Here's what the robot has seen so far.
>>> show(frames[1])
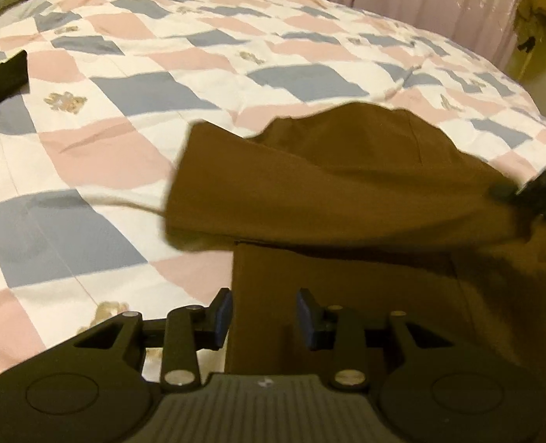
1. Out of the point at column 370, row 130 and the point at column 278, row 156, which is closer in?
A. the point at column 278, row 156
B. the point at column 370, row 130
A. the point at column 278, row 156
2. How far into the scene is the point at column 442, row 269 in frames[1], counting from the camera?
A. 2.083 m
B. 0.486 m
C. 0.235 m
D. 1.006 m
C. 0.235 m
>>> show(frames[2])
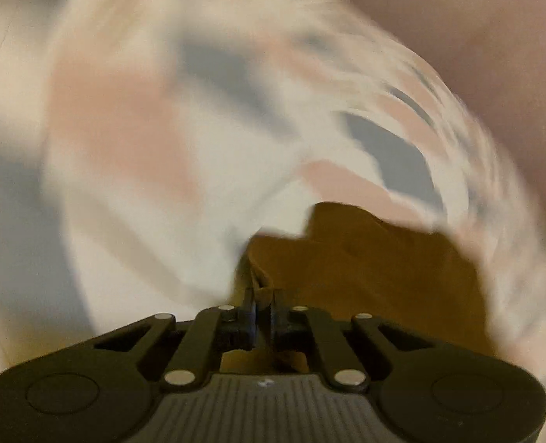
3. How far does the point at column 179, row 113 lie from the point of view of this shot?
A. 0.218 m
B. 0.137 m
A. 0.218 m
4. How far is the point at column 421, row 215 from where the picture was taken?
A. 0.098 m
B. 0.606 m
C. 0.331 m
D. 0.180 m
C. 0.331 m
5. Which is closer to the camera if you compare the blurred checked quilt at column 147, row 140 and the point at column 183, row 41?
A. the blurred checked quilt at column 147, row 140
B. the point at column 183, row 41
A. the blurred checked quilt at column 147, row 140
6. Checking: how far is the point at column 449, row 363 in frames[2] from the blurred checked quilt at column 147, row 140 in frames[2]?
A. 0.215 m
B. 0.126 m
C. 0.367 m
A. 0.215 m
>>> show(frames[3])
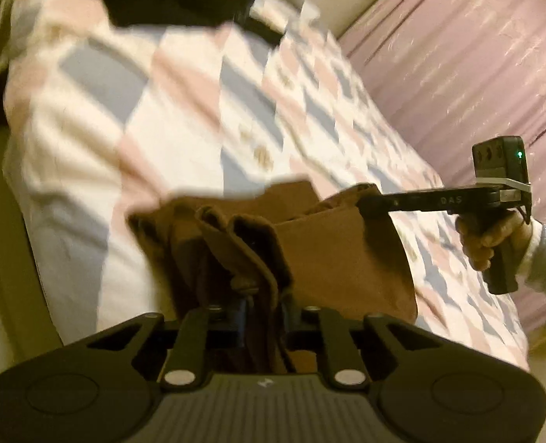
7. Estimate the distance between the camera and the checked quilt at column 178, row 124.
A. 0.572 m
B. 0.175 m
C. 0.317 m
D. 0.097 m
C. 0.317 m
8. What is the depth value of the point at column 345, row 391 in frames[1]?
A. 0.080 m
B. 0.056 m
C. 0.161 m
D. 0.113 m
B. 0.056 m
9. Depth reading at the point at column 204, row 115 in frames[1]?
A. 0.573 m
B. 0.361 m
B. 0.361 m
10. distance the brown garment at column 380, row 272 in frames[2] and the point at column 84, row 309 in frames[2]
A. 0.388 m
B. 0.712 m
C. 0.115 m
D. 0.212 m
D. 0.212 m
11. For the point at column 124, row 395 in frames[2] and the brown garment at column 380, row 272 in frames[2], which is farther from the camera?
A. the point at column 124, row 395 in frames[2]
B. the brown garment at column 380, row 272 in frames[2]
B. the brown garment at column 380, row 272 in frames[2]
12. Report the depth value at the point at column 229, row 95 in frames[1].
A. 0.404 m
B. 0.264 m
A. 0.404 m
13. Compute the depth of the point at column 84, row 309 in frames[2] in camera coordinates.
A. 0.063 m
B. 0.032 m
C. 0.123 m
C. 0.123 m
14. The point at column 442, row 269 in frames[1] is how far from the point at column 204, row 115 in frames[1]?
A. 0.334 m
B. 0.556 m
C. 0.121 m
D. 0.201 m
A. 0.334 m
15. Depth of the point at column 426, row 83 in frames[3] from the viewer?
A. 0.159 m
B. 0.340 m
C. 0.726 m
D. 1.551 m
D. 1.551 m
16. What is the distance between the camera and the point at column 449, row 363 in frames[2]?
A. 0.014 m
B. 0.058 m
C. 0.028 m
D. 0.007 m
B. 0.058 m
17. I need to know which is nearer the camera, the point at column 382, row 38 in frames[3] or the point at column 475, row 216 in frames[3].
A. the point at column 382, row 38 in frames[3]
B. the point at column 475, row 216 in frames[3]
B. the point at column 475, row 216 in frames[3]
